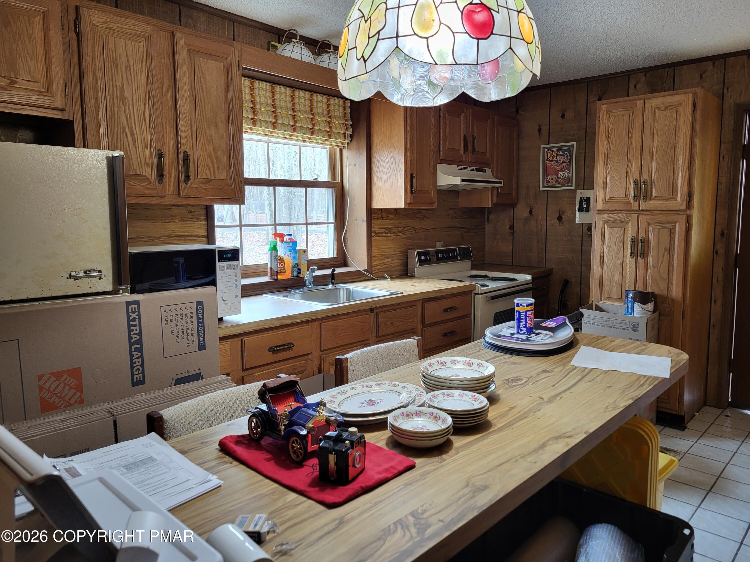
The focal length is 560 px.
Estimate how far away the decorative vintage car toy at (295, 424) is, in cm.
111.9
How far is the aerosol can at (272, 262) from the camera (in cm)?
343.9
